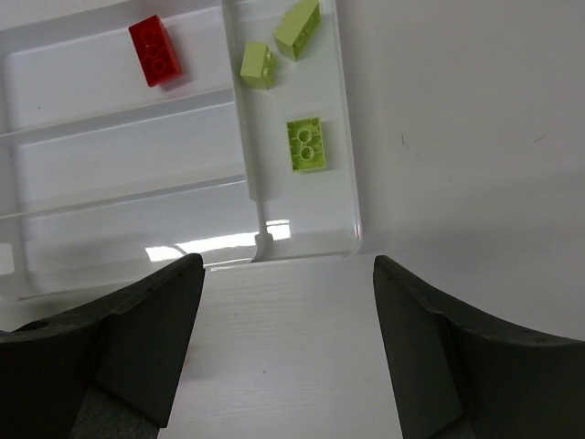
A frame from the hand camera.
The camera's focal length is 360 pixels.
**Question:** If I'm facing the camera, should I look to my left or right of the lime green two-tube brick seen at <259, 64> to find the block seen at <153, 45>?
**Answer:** right

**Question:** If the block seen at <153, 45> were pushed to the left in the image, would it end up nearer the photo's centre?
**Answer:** no

